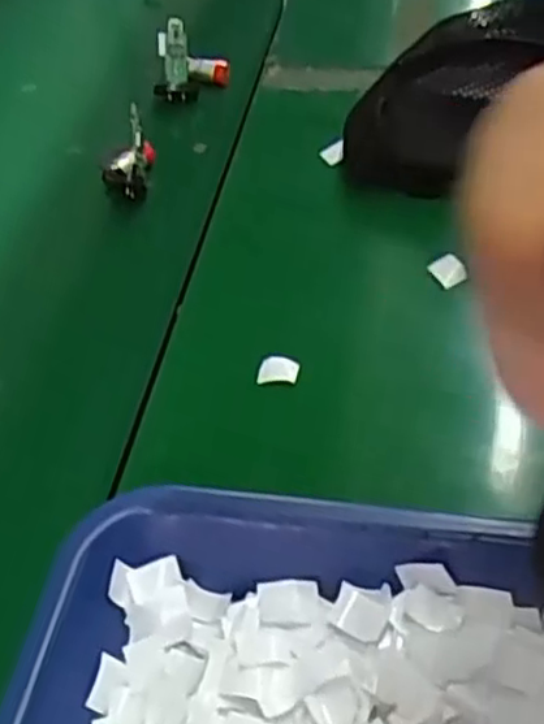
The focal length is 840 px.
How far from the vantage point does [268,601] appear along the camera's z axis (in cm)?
32.7

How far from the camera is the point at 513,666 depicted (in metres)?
0.30

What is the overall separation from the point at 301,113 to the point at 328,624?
0.38 metres

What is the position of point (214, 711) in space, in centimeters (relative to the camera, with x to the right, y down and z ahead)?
(-2.0, 12.2, 30.2)

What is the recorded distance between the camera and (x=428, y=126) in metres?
0.49

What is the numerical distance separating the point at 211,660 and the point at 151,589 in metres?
0.04

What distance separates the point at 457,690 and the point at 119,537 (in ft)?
0.45

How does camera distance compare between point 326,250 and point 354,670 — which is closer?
point 354,670

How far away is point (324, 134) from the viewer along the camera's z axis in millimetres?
552

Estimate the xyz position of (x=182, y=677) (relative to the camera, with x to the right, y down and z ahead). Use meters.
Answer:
(-0.033, 0.115, 0.315)

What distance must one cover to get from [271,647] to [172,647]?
0.129ft

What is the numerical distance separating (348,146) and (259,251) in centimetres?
8.6

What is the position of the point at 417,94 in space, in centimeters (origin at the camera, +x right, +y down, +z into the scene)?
(8.6, -15.8, 49.1)

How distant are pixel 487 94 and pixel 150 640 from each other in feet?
1.14

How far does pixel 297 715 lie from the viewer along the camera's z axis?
298 millimetres

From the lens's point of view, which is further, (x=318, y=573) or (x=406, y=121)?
(x=406, y=121)

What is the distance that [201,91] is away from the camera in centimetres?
61.2

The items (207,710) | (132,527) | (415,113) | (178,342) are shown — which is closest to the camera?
(207,710)

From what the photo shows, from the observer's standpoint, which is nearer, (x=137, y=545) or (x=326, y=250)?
(x=137, y=545)

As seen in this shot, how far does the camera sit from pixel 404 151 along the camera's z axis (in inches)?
19.60

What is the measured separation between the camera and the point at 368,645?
0.31 metres

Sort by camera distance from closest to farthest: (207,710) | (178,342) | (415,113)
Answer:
(207,710) → (415,113) → (178,342)

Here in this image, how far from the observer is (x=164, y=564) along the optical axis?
34.0 centimetres
